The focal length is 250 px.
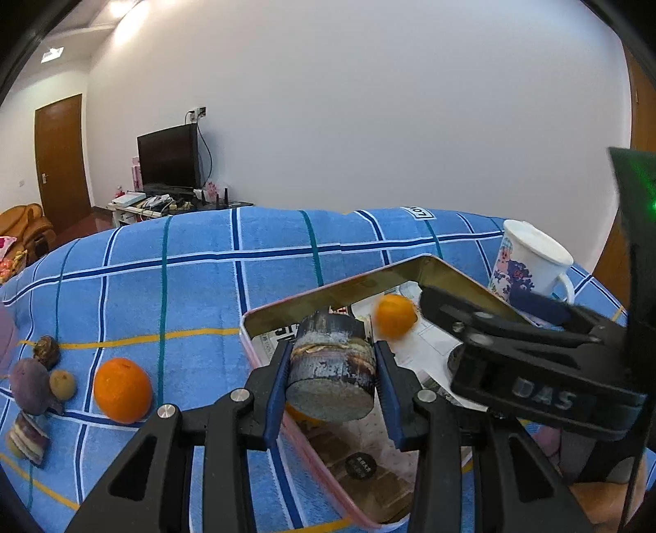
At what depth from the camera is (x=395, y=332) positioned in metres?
0.196

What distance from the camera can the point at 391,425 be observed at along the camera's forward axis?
0.073 metres

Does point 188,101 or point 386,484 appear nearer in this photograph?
point 386,484

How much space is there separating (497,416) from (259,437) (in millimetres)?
77

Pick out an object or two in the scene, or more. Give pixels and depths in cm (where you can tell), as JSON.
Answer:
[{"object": "small round orange", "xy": [395, 316], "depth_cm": 19.1}, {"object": "purple bulb-shaped fruit", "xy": [31, 386]}, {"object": "larger orange", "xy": [122, 390]}, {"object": "bench", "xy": [205, 287], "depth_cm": 21.5}]

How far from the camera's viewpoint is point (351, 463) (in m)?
0.120

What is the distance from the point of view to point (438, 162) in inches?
37.31

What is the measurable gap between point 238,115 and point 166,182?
0.769 m

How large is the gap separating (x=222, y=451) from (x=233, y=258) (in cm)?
20.2

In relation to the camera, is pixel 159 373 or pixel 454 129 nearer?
pixel 159 373

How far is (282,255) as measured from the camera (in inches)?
9.56

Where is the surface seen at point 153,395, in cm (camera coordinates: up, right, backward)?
(-8.2, -12.8, -13.6)

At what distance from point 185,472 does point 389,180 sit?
1.207 metres

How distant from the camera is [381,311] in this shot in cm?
19.6

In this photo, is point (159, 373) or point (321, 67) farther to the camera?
point (321, 67)

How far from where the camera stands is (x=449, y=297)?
11.0 cm

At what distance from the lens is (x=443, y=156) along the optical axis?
92.5cm

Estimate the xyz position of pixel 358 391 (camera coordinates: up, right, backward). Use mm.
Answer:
(-41, 11, -87)
